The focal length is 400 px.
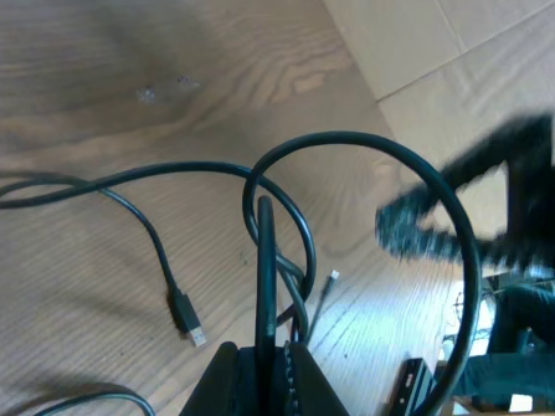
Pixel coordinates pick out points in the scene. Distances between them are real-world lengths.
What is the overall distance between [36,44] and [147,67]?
9.8 centimetres

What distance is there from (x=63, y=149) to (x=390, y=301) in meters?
0.449

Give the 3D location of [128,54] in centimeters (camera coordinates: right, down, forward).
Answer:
(-13.6, -14.0, 36.0)

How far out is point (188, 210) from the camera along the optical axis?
13.82 inches

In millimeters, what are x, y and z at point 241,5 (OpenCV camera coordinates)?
(-49, -270, 537)

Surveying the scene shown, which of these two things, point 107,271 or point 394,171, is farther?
point 394,171

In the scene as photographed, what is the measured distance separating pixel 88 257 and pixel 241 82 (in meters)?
0.289

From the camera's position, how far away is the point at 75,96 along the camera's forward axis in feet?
0.996

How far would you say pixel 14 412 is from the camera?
0.692 ft

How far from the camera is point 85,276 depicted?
264mm

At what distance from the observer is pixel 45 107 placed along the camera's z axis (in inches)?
11.13

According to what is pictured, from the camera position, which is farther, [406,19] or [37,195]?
[406,19]

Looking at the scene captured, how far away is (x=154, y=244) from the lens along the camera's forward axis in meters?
0.314

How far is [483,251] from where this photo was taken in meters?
0.167

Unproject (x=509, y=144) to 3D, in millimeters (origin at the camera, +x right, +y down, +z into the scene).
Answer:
(88, -24, 157)

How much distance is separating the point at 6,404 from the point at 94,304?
0.238ft

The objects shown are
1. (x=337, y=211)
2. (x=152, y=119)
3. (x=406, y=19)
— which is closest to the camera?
(x=152, y=119)

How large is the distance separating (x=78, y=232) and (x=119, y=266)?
0.037m

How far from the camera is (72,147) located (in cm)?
28.9

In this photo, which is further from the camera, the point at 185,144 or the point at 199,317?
the point at 185,144

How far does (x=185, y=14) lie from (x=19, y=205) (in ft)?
0.964

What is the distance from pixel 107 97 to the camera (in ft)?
1.070

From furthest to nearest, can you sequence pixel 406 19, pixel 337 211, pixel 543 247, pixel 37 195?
pixel 406 19 > pixel 337 211 > pixel 37 195 > pixel 543 247
